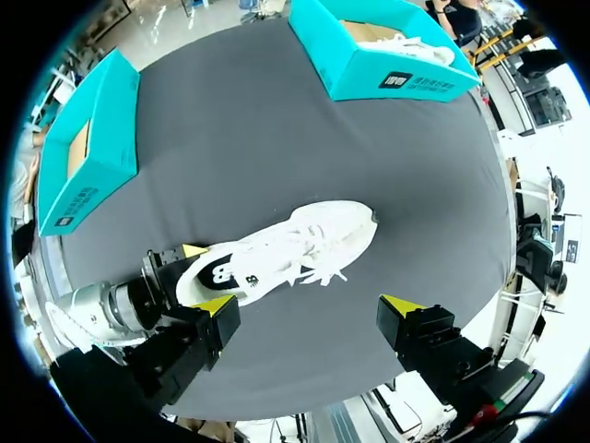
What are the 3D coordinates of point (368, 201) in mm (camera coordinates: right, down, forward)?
(100, -43, 318)

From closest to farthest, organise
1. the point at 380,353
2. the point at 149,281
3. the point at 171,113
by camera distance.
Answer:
the point at 149,281 < the point at 171,113 < the point at 380,353

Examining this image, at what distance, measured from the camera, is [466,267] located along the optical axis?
375mm

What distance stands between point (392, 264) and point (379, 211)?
0.10 meters

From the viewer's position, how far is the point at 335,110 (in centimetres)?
30.0

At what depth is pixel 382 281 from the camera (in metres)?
0.33

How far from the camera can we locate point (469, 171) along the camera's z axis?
14.32 inches

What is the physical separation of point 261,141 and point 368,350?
17.75 inches

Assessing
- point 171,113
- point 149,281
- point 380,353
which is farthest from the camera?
point 380,353

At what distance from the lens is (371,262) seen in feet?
1.07

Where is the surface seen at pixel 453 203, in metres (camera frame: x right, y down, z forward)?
(0.329, -0.054, 0.354)

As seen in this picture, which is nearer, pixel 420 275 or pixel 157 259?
pixel 157 259

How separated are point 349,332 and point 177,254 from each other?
0.33 m

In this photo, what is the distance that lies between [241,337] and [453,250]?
485 millimetres

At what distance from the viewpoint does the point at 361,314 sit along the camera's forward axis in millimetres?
329

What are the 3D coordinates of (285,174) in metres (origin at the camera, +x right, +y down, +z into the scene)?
(-0.038, -0.082, 0.295)

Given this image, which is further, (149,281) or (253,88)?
(253,88)

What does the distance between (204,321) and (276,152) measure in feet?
0.90

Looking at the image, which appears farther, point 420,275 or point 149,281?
point 420,275

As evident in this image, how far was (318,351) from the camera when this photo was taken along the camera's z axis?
12.62 inches

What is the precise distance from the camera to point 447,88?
26.3 cm

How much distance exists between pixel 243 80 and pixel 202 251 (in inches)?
12.25

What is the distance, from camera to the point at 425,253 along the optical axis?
345mm
